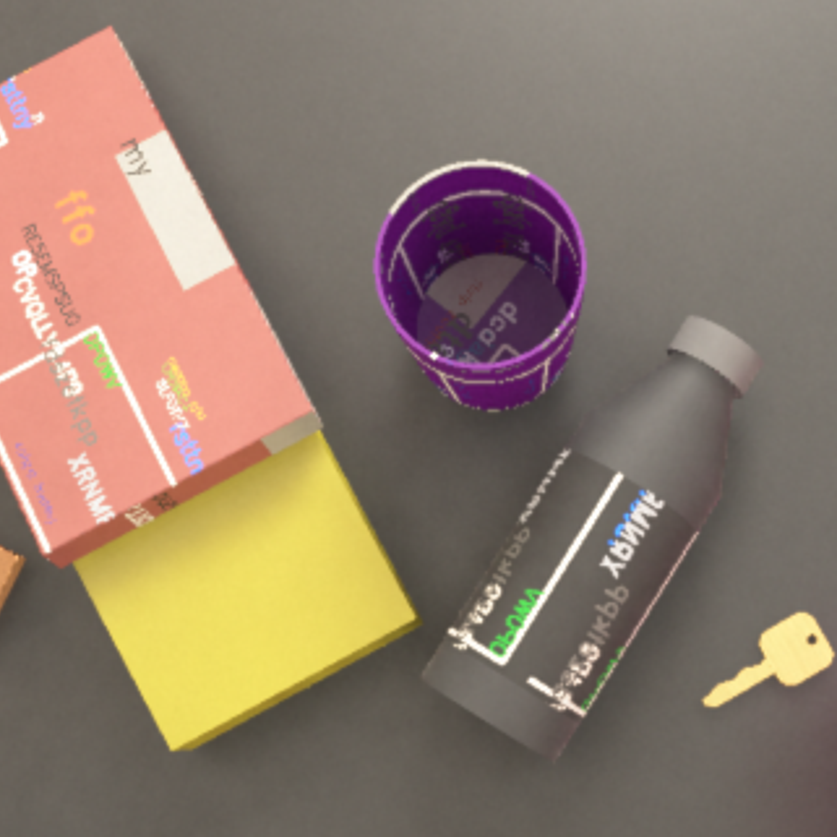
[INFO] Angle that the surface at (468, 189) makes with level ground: 88°
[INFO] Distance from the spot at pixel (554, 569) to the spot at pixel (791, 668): 9.9 centimeters
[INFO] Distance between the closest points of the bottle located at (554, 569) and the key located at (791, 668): 3.6 centimeters
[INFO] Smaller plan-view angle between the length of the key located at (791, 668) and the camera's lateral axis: 30°
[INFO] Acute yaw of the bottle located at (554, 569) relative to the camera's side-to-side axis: 57°
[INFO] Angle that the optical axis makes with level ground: 79°
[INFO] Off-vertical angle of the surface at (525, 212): 2°
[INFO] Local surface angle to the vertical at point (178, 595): 90°
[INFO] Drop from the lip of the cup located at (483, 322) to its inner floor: 8.6 centimeters
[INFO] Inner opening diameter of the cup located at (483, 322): 6.1 centimeters
